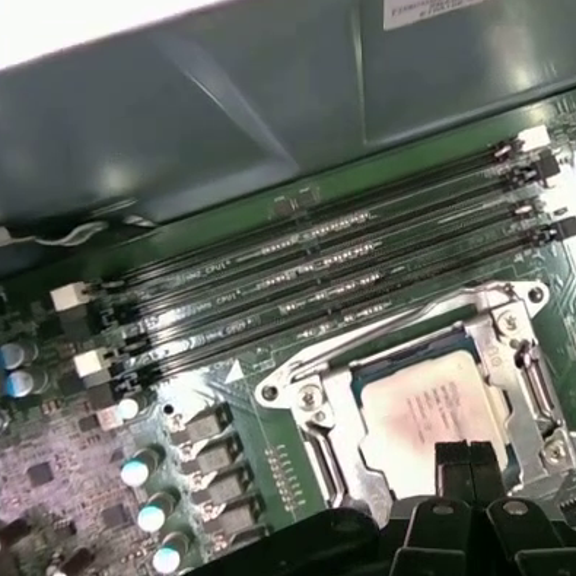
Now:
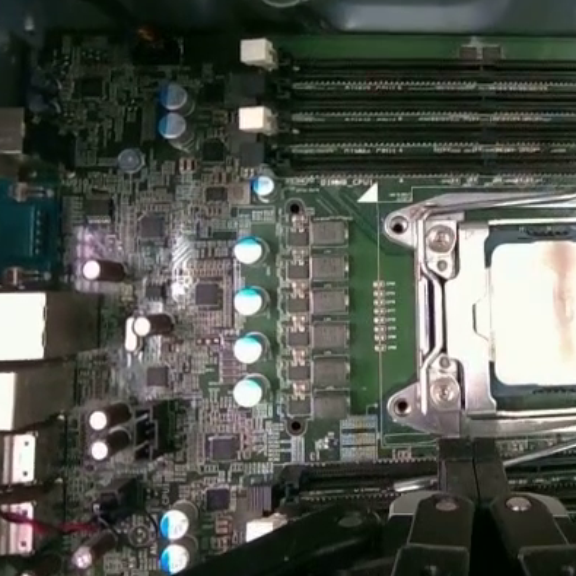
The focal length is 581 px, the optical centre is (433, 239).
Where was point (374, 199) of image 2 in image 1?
[239, 375]
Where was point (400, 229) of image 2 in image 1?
[272, 395]
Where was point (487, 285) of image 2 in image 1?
[365, 423]
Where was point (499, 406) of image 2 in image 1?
hidden
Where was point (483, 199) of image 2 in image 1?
[340, 341]
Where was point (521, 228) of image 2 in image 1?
[382, 359]
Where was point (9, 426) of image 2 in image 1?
out of view
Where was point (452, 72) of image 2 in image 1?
[271, 234]
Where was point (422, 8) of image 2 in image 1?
[218, 187]
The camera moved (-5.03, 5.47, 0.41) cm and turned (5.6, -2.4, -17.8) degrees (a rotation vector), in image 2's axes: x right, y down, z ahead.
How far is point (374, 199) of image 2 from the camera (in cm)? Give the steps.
Same point in image 1: (239, 375)
Lens distortion: small
With the camera's turn undone = (239, 375) rotated by (-5.6, 2.4, 17.8) degrees = (220, 370)
Disparity in y = 370 - 199 = 171 px
Pixels from centre = 370 - 239 = 131 px
Depth = (focal length * move down - pixels from centre * move ahead) / disparity = (581 * 5.47 - 131 * 0.41) / 171 = (3178.07 - 53.71) / 171 = 3124.36 / 171 = 18.3 cm
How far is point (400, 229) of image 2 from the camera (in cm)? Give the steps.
Same point in image 1: (272, 395)
Lens distortion: small
With the camera's turn undone = (272, 395) rotated by (-5.6, 2.4, 17.8) degrees = (244, 400)
Disparity in y = 400 - 229 = 171 px
Pixels from centre = 400 - 239 = 161 px
Depth = (focal length * move down - pixels from centre * move ahead) / disparity = (581 * 5.47 - 161 * 0.41) / 171 = (3178.07 - 66.01) / 171 = 3112.06 / 171 = 18.2 cm
